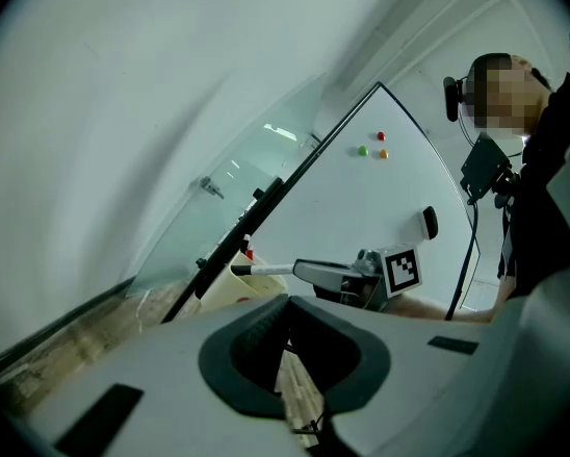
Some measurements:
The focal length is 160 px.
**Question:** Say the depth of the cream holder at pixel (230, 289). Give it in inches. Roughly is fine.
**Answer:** approx. 9 inches

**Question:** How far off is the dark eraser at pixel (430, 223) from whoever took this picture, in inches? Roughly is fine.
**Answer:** approx. 16 inches

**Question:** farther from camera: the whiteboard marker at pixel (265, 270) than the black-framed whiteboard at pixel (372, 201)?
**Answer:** nope

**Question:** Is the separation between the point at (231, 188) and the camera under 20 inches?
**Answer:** nope

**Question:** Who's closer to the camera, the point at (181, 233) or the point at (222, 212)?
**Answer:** the point at (181, 233)

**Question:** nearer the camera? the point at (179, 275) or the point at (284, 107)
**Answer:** the point at (284, 107)

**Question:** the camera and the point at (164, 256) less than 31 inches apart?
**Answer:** nope

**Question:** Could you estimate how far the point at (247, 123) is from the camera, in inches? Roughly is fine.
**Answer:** approx. 35 inches

